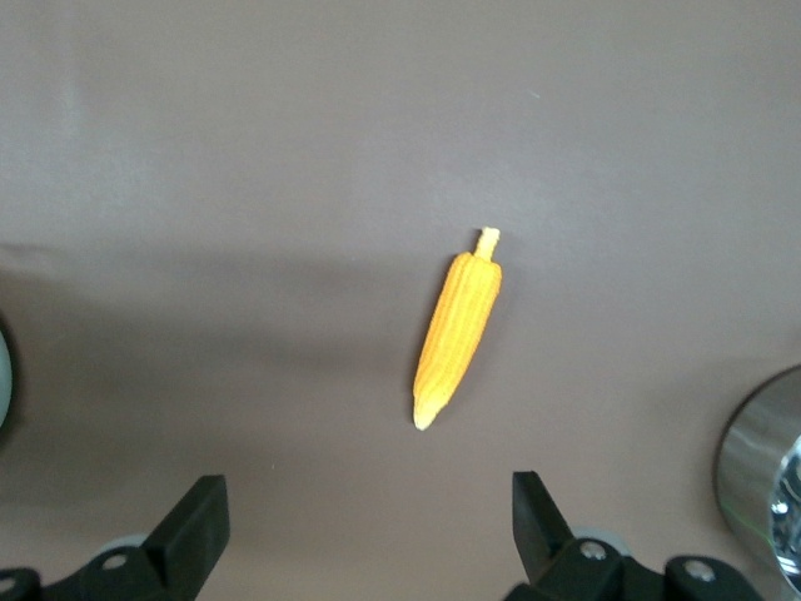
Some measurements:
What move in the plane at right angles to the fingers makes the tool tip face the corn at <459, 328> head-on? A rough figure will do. right: 66 millimeters, then up: 2 millimeters
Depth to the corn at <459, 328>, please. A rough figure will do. about 453 millimeters
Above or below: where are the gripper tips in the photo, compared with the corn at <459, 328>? below
